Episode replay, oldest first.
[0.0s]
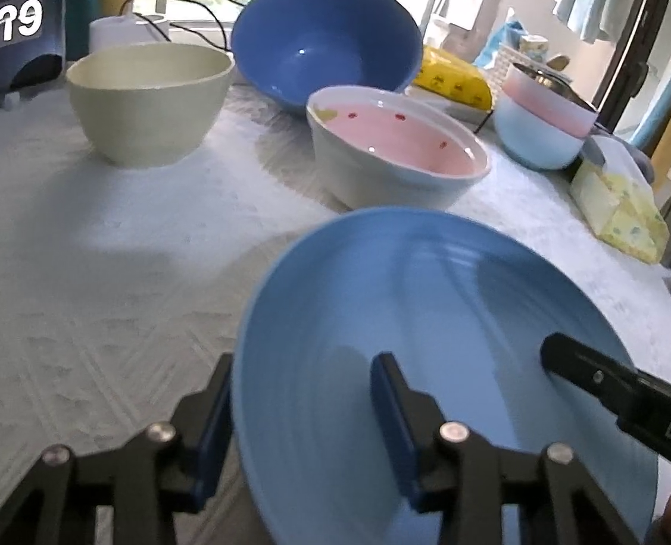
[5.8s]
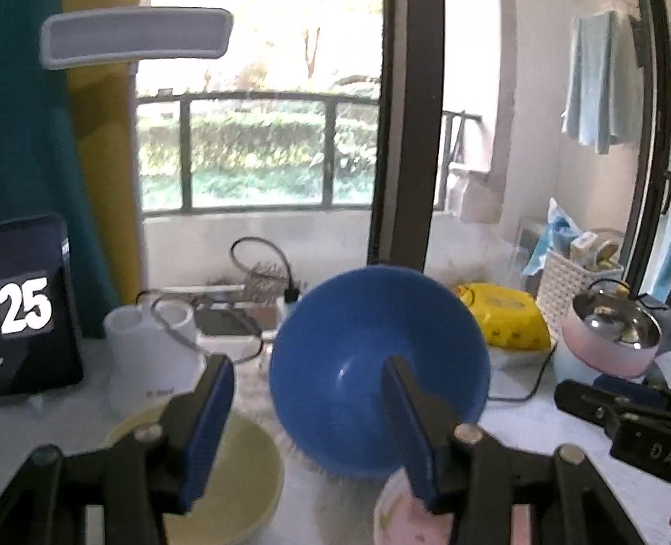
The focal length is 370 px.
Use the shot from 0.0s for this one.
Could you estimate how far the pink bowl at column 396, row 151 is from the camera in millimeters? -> 263 millimeters
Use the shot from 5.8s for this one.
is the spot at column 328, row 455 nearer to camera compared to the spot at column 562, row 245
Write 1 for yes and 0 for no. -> 1
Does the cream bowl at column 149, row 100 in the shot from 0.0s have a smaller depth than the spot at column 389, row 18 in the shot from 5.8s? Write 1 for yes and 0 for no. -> 1
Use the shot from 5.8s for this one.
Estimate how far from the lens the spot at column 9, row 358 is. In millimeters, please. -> 238 millimeters
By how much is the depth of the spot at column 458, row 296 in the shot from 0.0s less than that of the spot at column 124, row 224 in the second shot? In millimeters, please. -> 137 millimeters
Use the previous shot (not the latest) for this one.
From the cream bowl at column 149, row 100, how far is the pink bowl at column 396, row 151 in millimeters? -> 177 millimeters
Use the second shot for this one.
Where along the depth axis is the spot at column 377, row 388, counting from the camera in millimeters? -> 315 millimeters
